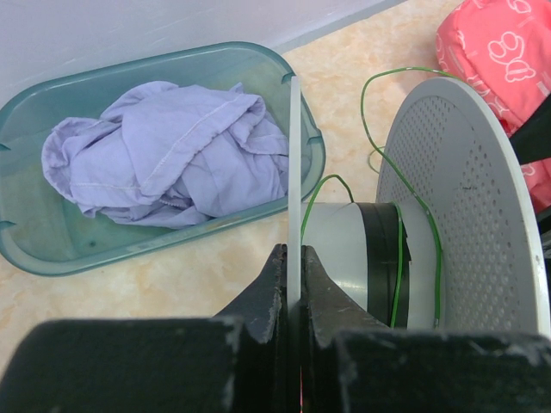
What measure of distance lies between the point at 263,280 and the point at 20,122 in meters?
0.481

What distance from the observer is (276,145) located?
0.482 metres

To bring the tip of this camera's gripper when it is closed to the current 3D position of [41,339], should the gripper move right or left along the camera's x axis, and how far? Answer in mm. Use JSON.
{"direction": "left", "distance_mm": 29}

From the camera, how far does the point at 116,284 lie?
0.454 metres

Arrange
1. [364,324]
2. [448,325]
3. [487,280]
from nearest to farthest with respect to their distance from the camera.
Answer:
[364,324]
[487,280]
[448,325]

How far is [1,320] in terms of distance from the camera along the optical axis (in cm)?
43.8

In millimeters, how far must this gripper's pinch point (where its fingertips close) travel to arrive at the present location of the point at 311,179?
276

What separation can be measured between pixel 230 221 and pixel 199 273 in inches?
4.00

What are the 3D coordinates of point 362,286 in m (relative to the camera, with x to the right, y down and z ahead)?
(0.035, 0.032, 0.147)

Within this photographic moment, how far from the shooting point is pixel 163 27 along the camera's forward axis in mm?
498

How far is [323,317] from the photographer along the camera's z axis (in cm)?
7.8

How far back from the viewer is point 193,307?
0.444 meters

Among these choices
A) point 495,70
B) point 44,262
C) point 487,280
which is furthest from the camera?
point 495,70

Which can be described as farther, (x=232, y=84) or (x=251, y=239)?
(x=232, y=84)

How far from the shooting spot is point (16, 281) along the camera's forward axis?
17.93 inches

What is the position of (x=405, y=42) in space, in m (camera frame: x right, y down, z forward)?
(0.219, -0.276, 0.613)

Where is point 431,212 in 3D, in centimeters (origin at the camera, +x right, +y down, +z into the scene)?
(6.9, 0.2, 15.9)

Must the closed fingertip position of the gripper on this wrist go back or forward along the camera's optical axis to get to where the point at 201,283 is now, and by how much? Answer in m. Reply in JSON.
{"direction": "forward", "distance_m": 0.306}

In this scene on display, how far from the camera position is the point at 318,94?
56.9 cm

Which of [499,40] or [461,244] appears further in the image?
[499,40]

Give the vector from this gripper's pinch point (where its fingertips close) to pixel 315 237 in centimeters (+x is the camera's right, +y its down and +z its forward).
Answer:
(0.9, -0.6, 0.5)

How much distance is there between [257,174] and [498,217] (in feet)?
1.198

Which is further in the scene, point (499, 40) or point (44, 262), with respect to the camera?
point (499, 40)

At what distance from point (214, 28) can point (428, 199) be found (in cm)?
48.3

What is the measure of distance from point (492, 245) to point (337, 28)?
604 mm

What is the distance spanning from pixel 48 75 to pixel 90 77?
0.054 m

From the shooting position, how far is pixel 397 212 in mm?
165
